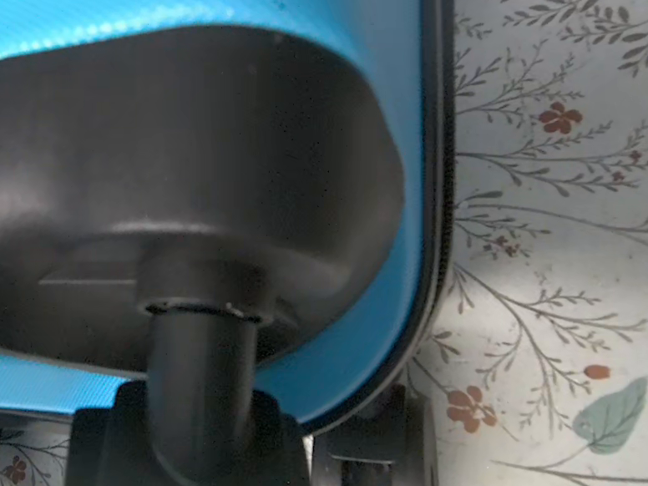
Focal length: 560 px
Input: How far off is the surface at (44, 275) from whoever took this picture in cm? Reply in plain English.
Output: Approximately 7.3 cm.
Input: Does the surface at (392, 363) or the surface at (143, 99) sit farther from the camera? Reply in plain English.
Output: The surface at (392, 363) is the more distant one.
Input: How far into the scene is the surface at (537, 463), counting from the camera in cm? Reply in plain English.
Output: It's about 25.5 cm away.
